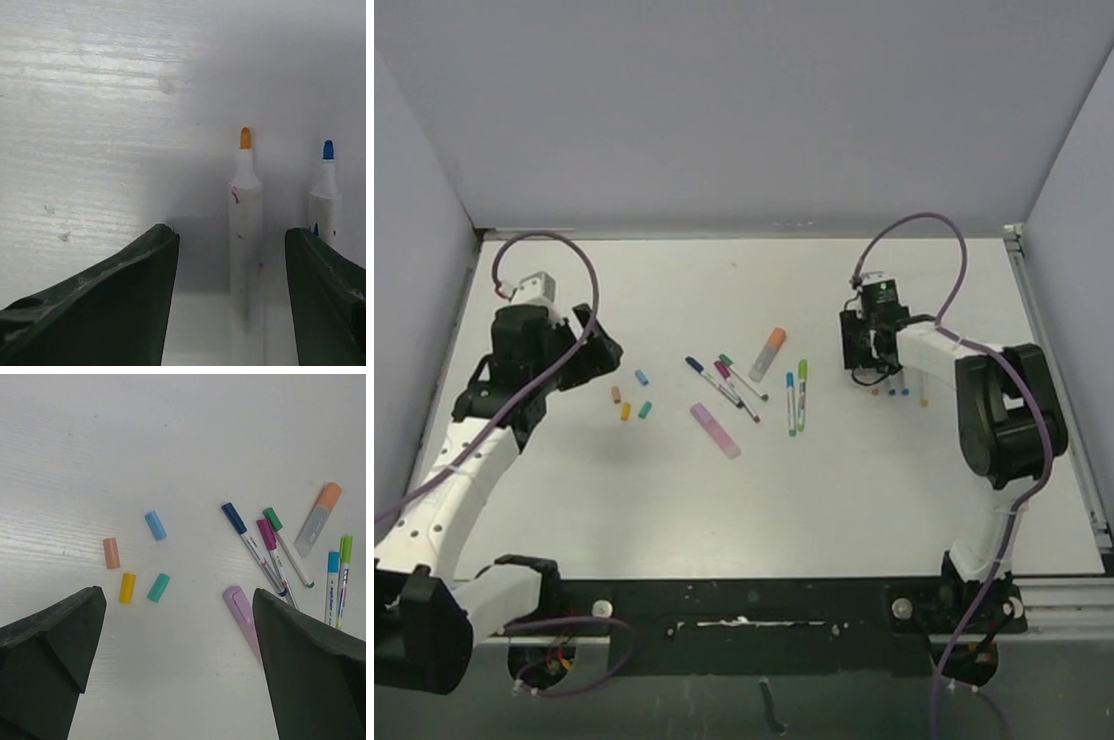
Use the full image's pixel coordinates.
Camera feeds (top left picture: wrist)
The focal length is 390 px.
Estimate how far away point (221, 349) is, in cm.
16.6
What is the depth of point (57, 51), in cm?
13.5
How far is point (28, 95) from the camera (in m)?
0.14
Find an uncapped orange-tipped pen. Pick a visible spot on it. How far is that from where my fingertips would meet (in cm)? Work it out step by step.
Where the fingertips would meet: pixel (230, 234), depth ≈ 14.9 cm
Uncapped orange-tipped pen: pixel (245, 267), depth ≈ 15.5 cm
Ahead = object depth - fingertip depth = 15.5 - 14.9 = 0.6 cm
Right of the fingertips ≈ 0.6 cm
Down from the fingertips ≈ 1.4 cm
Straight-line distance = √(ahead² + right² + down²) = √(0.6² + 0.6² + 1.4²) = 1.6 cm
